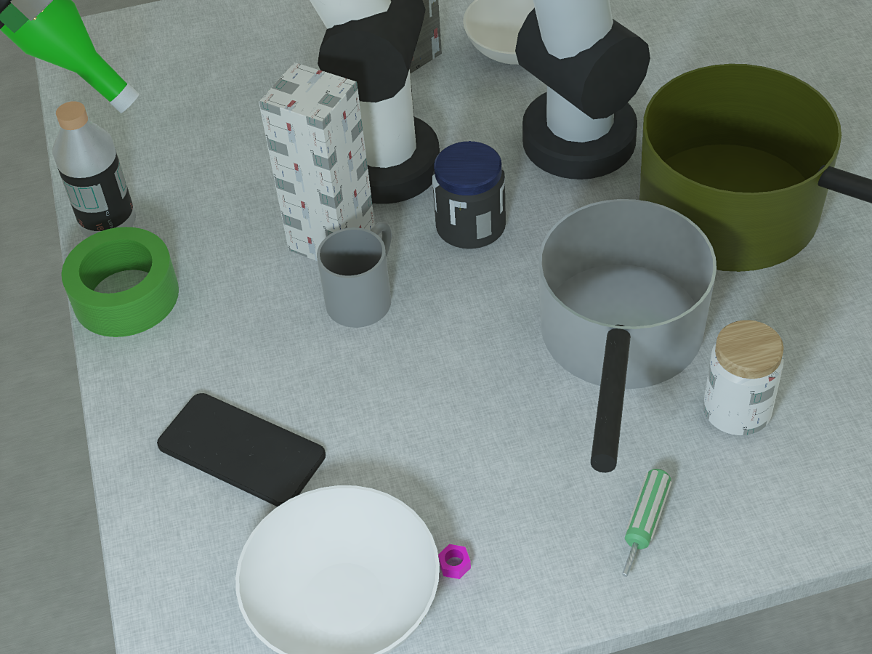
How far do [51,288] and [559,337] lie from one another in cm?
123.6

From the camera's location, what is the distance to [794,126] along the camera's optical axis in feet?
4.82

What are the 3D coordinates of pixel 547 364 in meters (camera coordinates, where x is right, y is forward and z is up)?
(0.111, 1.348, -0.037)

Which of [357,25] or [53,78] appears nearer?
[357,25]

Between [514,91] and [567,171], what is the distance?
165 mm

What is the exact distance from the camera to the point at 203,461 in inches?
50.57

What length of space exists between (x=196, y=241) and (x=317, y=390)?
0.841 feet

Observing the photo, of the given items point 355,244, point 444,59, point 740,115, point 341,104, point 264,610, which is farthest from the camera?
point 444,59

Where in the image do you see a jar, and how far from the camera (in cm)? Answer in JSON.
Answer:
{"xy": [743, 377], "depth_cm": 121.1}

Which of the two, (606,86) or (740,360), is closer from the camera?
(740,360)

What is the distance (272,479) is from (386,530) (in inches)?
5.10

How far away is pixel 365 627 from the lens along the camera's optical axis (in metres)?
1.17

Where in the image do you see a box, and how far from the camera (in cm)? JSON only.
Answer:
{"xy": [317, 156], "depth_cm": 132.2}

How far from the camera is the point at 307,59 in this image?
65.96 inches

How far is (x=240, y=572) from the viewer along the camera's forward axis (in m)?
1.16

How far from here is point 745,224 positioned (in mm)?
1356

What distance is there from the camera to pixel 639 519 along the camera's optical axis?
1.20 m

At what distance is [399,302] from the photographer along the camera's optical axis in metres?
1.41

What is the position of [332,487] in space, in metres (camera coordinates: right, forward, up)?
(-0.092, 1.207, -0.143)
